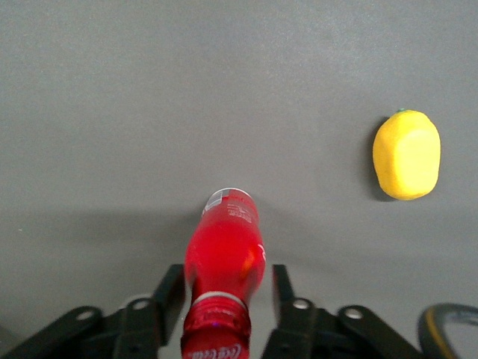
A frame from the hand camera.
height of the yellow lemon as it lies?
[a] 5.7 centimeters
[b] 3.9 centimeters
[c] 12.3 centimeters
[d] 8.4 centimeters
b

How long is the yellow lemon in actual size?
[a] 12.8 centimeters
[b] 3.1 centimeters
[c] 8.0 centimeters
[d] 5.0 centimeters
c

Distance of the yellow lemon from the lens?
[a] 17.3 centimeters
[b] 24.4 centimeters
b

